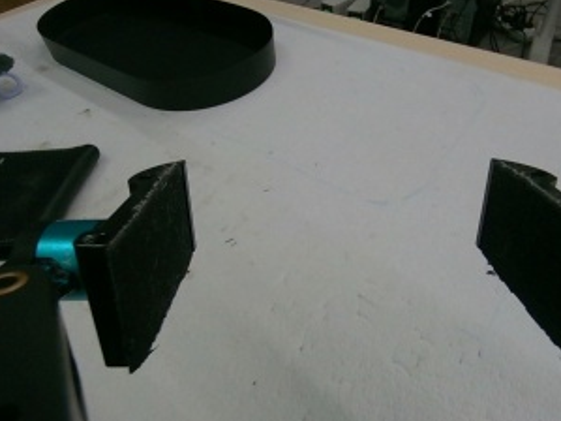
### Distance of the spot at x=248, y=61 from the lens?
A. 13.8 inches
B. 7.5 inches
A

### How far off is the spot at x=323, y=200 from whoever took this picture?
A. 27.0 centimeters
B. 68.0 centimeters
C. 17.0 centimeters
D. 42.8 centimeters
A

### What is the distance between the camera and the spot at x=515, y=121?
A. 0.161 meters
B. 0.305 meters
B

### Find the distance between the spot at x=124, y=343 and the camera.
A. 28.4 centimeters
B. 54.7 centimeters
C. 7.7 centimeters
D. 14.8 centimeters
C

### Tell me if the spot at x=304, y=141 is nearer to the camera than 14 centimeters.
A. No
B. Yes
A

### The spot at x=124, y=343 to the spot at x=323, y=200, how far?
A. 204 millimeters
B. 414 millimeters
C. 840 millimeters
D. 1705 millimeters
A

